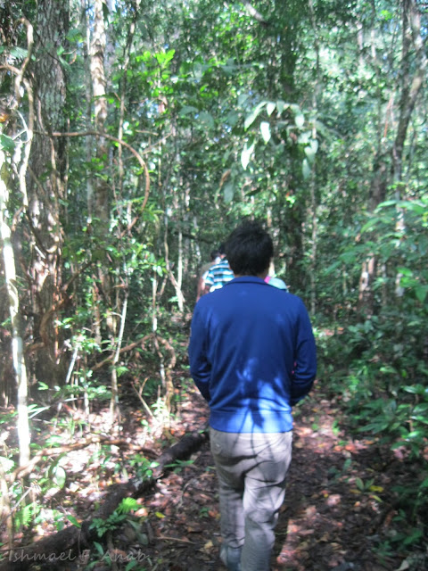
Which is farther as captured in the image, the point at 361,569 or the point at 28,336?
the point at 28,336

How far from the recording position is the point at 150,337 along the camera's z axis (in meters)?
4.88

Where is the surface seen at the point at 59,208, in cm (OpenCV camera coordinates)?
(-137, -69, 378)

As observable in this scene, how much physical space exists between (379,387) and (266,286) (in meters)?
3.07

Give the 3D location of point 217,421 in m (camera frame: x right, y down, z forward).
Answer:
(0.02, 0.70, 2.19)

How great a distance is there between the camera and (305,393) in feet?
7.31

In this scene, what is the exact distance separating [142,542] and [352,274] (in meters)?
5.99

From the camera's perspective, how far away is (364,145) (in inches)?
368

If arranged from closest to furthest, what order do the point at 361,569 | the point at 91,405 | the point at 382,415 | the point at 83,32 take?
the point at 361,569, the point at 382,415, the point at 91,405, the point at 83,32

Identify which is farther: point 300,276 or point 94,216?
point 300,276

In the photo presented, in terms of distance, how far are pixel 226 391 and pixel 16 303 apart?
1471mm

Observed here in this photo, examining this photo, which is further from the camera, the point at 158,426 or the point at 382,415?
the point at 158,426

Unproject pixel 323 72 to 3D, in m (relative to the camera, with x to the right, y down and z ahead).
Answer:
(2.12, -4.13, 8.24)

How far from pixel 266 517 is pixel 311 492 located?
67.2 inches

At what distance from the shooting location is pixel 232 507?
2.32m

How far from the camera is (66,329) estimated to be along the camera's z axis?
4.82 metres

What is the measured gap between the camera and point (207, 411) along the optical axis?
527cm

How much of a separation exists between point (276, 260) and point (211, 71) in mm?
4095

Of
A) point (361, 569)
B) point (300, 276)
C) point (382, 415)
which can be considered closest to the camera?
point (361, 569)

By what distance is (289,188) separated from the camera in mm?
7520

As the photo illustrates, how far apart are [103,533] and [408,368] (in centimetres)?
308

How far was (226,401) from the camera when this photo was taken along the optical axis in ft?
7.04

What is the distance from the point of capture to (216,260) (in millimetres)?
5984
